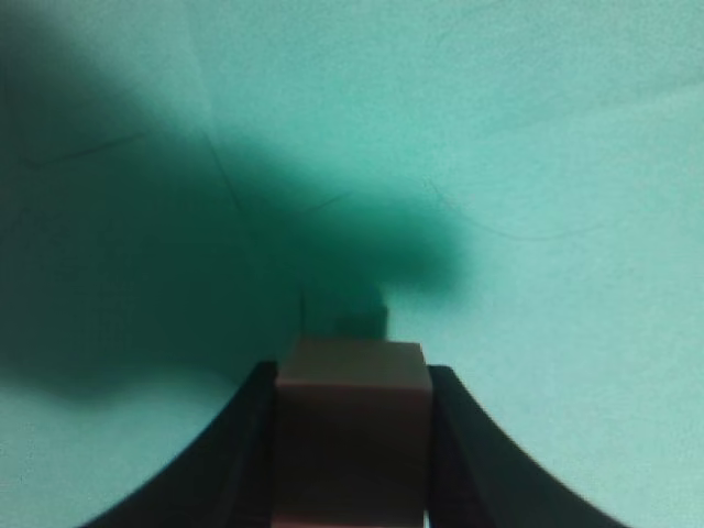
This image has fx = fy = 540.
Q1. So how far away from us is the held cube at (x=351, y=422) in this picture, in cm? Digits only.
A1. 10.2

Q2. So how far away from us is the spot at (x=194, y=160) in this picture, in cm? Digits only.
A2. 13.6

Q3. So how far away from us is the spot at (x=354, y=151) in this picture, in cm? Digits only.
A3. 13.5

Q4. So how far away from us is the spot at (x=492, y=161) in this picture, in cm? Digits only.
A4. 13.6

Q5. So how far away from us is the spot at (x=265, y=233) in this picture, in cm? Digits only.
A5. 13.8

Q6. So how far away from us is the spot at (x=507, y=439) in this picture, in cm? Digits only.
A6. 8.8

